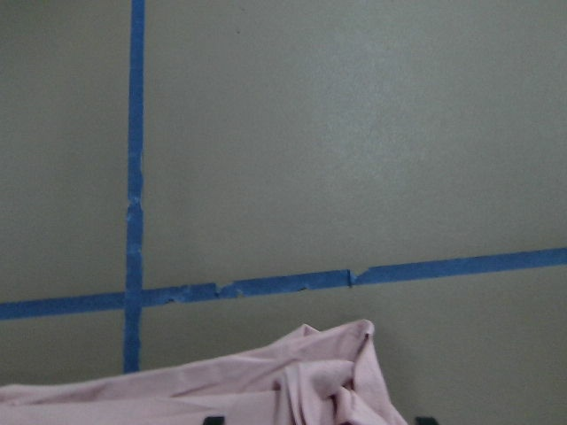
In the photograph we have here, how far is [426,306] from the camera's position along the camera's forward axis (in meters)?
0.232

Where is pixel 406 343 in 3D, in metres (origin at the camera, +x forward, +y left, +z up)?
(0.225, -0.067, -0.073)

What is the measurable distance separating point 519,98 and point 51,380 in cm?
33.7

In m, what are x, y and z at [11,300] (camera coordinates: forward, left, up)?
(0.235, 0.157, -0.052)

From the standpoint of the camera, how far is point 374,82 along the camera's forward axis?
11.19 inches

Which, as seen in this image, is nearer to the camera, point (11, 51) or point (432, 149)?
point (432, 149)

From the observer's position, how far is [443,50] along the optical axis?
0.293 meters

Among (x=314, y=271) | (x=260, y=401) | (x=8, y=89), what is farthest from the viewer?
(x=8, y=89)

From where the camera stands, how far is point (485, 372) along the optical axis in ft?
0.724

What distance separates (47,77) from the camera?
0.951ft

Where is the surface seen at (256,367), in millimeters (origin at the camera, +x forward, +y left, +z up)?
(221, 15, -84)

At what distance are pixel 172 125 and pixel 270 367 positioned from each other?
0.167 metres

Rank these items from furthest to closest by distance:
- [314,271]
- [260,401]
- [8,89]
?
[8,89]
[314,271]
[260,401]

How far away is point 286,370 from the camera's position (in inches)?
8.61

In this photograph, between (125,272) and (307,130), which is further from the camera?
(307,130)

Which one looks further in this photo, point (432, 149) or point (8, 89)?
point (8, 89)

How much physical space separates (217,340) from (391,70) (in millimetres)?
213

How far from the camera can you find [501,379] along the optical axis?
21.9 centimetres

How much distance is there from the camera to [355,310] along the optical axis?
0.230 m

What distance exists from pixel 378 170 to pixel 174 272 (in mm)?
141

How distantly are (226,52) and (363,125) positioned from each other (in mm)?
113

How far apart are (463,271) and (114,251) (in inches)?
8.12

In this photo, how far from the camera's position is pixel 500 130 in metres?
0.270
